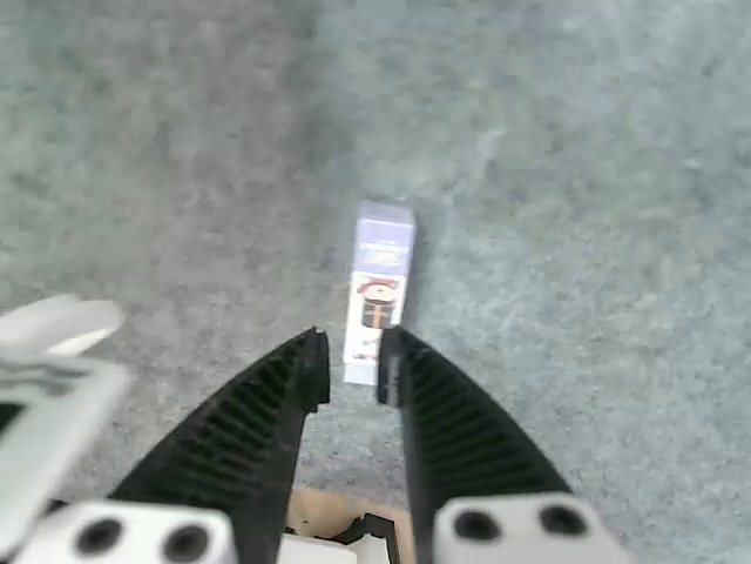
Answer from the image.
Relative to the camera, the small box sits at a depth of 16.0 cm.
The true width of the small box is 1.7 cm.
